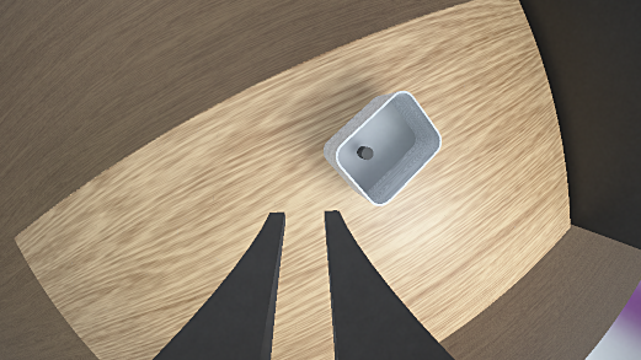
[request] From fingertips to the bin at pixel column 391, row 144, what's the distance in metres? Roughly is fine. Number only.
[reply] 0.35
[request] how far to the spot at pixel column 279, row 97 from gripper tips in each direction
Measure in metres. Roughly is fine. Number only. Positive means right and up and forward.
[reply] -0.04, 0.01, 0.31
[request] Still short of the cap after the jaws advance 0.5m straight ahead? Write 1 for yes and 0 for no.
[reply] 0
[request] What is the depth value of the spot at pixel column 358, row 108 in metres? Roughly is fine. Number only.
[reply] 0.44
[request] Would you need to slide right to line up with the cap? Write 1 for yes and 0 for no.
[reply] 1
[request] How far would the fingers have to move in a straight line to touch the spot at pixel column 410, row 198 in metres? Roughly is fine. Number only.
[reply] 0.38
[request] Test item: indicate whether the spot at pixel column 358, row 108 is located left or right of the gripper.
[reply] right
